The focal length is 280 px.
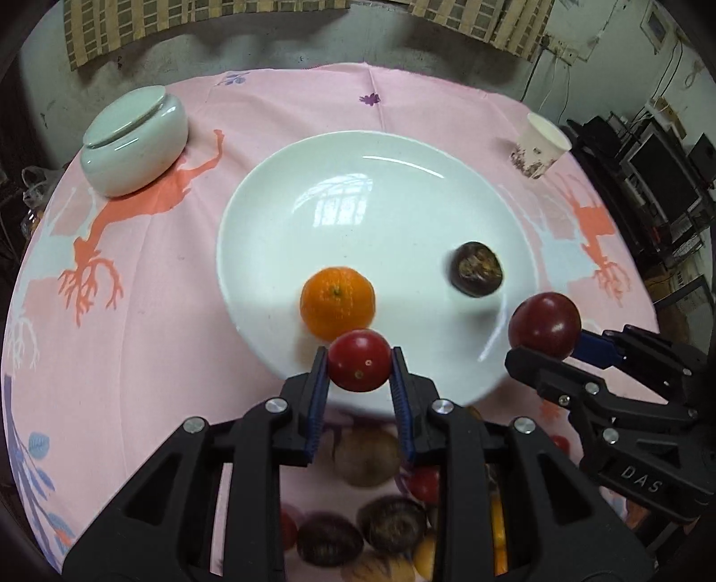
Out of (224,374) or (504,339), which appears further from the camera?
(504,339)

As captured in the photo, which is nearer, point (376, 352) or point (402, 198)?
point (376, 352)

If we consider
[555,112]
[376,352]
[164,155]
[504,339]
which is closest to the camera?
[376,352]

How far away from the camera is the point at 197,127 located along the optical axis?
0.819 ft

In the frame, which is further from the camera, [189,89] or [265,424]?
[189,89]

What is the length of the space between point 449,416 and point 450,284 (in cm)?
15.5

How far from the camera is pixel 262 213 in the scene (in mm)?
204

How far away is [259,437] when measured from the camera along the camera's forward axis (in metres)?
0.063

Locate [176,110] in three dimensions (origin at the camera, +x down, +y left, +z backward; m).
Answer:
(-0.184, 0.192, -0.198)

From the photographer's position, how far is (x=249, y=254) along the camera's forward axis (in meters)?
0.186

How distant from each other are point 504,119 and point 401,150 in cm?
29.4

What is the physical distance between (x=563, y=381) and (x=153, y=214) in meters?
0.324

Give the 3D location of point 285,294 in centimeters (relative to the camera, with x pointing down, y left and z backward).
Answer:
(0.7, 5.1, -18.8)

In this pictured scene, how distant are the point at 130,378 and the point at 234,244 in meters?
0.130

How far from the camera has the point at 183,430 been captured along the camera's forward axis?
6.0 cm

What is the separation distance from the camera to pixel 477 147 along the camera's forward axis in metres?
0.318

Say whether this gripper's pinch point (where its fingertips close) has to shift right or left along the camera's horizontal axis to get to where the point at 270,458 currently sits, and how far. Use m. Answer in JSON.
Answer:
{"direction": "left", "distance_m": 0.022}

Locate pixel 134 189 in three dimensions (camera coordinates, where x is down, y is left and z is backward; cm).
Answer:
(-10.0, 23.4, -20.3)

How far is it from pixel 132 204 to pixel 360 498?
0.329 meters

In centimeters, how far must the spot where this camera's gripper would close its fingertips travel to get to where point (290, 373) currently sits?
3.9

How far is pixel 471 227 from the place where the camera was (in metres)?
0.245

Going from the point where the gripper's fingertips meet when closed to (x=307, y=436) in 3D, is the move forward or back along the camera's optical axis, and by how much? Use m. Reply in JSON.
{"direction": "back", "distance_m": 0.059}

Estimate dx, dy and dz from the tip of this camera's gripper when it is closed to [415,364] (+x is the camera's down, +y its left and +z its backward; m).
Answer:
(0.019, -0.039, -0.049)

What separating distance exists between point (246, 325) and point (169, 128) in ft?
0.742

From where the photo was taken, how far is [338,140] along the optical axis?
0.790 feet

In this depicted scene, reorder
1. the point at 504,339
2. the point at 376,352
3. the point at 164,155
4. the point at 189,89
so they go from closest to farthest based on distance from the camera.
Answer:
the point at 376,352, the point at 504,339, the point at 164,155, the point at 189,89

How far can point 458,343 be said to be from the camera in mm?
192
